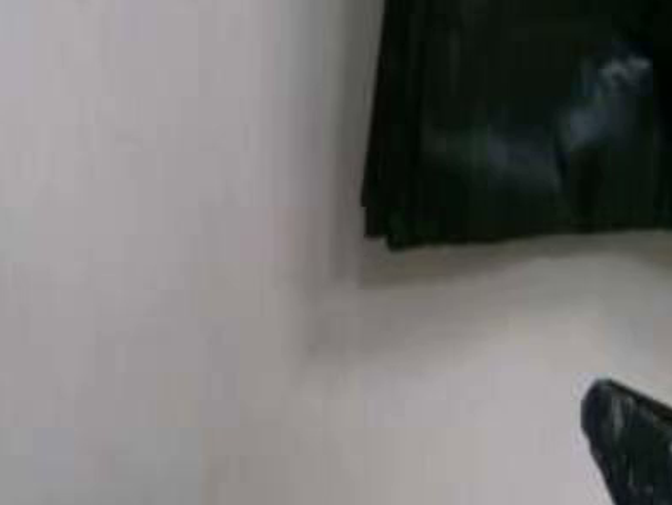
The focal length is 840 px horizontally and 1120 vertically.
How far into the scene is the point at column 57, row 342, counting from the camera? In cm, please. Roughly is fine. Roughly 53 centimetres.
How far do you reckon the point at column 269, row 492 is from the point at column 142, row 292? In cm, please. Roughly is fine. Estimated: 14 centimetres.
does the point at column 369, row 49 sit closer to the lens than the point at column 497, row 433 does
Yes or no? Yes.
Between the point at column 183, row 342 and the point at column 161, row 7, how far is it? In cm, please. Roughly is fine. It's about 16 centimetres.
